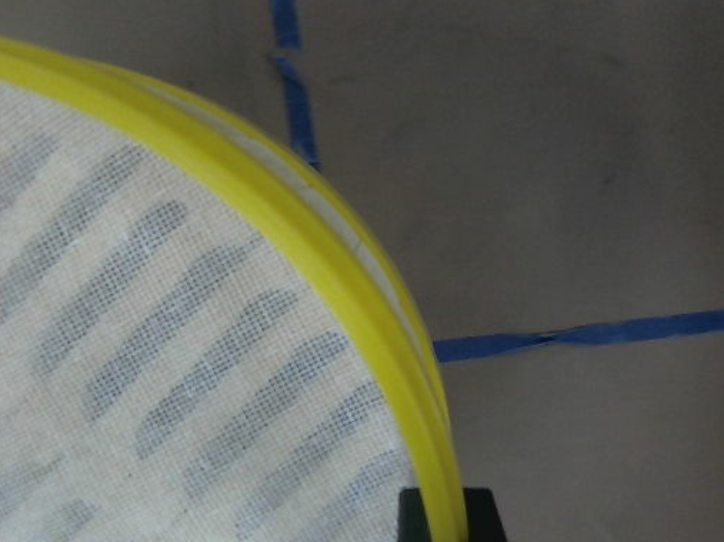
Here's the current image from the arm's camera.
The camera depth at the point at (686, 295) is 276mm.
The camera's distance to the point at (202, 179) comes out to 114mm.
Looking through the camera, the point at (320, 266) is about 118mm away.
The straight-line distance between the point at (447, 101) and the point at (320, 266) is 175mm.
